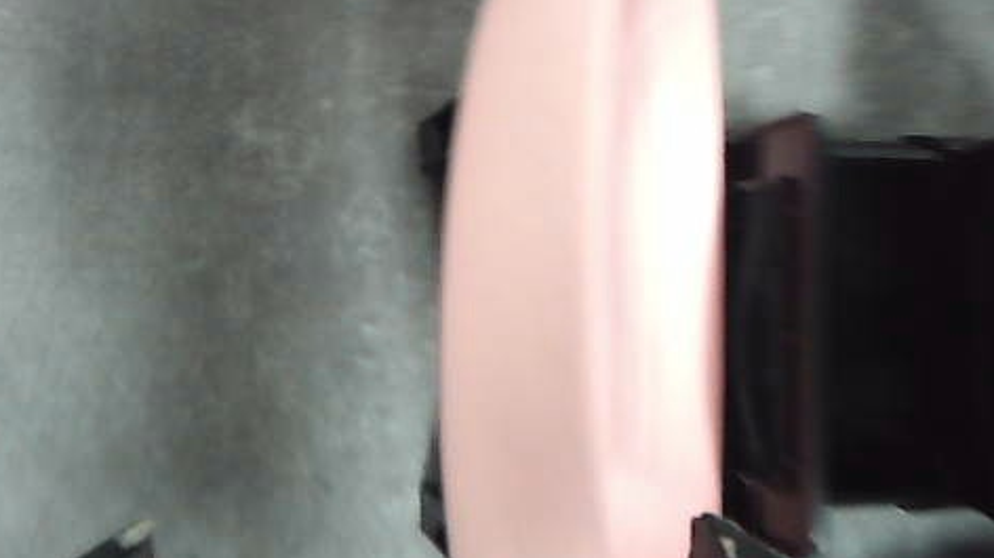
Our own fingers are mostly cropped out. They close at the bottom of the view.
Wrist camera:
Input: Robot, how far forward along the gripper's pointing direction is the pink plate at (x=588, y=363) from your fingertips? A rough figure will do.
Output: Approx. 1 cm.
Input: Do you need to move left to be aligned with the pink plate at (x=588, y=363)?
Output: No.
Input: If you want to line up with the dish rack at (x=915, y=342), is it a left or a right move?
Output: Right.
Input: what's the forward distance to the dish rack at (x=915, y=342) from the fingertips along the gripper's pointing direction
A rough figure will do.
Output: Approx. 17 cm.
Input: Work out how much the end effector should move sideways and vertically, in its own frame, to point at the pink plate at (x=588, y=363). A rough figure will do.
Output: Right by 2 cm / up by 2 cm.
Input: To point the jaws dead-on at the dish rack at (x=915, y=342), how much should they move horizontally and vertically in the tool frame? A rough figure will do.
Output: Right by 15 cm / down by 4 cm.
